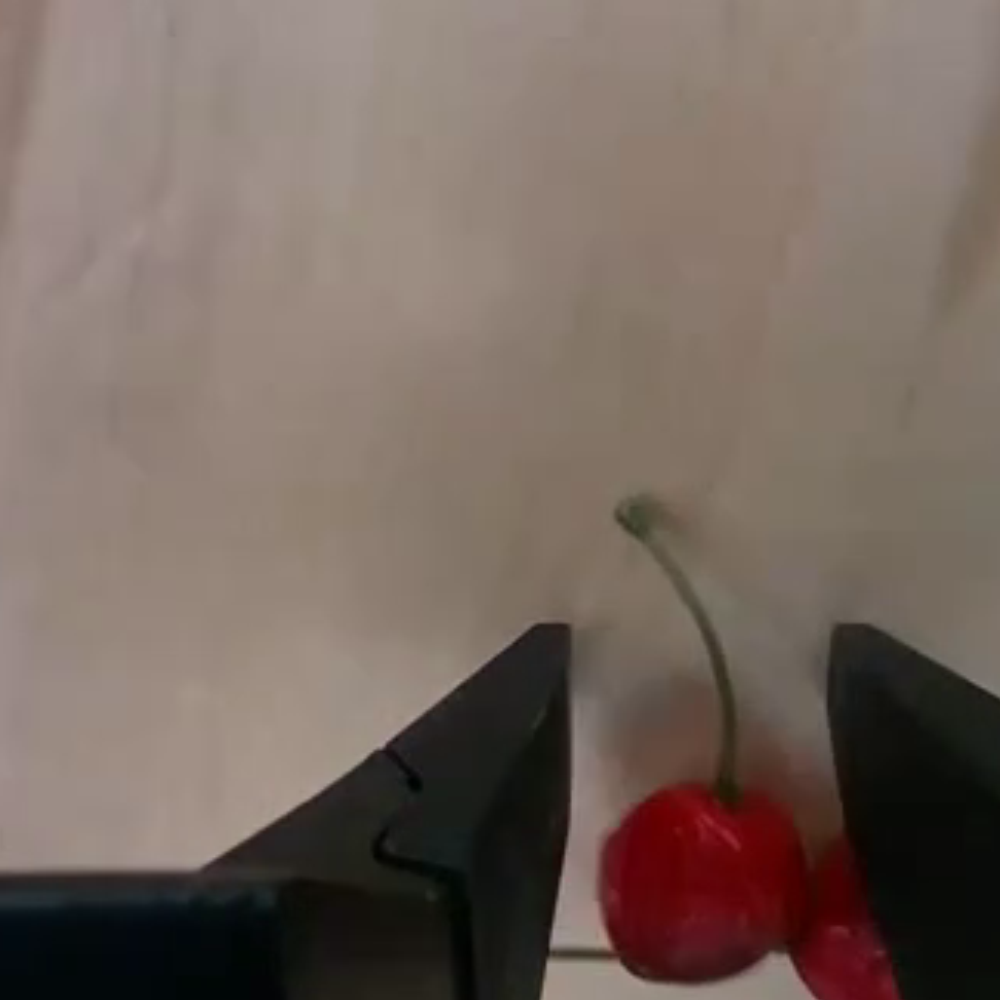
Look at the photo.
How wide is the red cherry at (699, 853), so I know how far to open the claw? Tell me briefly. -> Around 22 mm across.
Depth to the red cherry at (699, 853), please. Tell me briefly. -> 102 mm from the camera.
